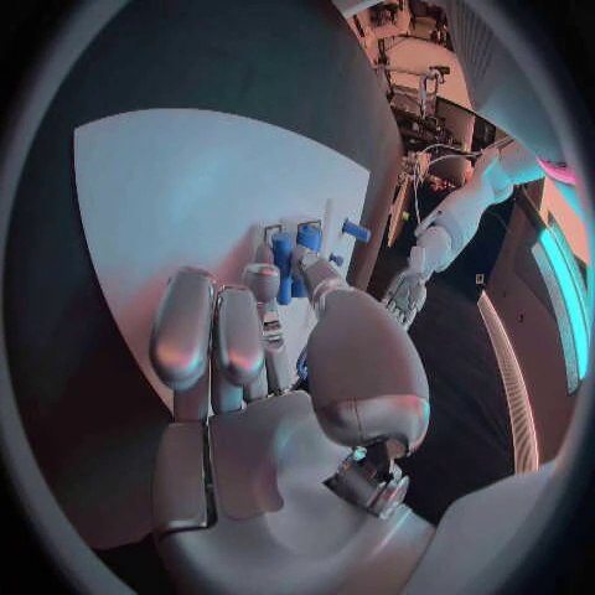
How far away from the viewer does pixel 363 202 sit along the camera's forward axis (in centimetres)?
31.6

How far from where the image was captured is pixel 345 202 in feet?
0.808

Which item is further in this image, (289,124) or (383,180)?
(383,180)

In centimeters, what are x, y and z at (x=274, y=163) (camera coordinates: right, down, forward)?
(-1.6, -9.1, 12.3)

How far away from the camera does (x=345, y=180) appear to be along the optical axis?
0.223m

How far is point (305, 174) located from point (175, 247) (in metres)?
0.135

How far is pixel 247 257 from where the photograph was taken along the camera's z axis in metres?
0.141

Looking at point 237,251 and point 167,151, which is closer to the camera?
point 167,151

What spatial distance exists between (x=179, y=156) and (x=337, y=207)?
0.212 m

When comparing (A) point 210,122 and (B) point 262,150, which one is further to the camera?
(B) point 262,150

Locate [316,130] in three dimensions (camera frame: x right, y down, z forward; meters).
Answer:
(0.025, -0.142, 0.143)

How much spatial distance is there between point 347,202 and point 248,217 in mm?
194

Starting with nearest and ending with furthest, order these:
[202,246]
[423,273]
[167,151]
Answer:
1. [167,151]
2. [202,246]
3. [423,273]

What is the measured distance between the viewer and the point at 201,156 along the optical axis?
3.14 inches

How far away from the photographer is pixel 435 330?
1.284 m

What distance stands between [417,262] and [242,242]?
40.3cm

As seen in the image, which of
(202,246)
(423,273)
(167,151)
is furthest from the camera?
(423,273)

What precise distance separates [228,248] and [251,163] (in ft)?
0.182

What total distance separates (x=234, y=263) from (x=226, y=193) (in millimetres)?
46

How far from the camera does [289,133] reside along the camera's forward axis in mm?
121

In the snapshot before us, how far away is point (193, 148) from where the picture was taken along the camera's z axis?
0.243ft

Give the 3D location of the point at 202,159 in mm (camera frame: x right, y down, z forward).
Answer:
(-56, -69, 81)

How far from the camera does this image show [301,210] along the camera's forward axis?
17.2cm
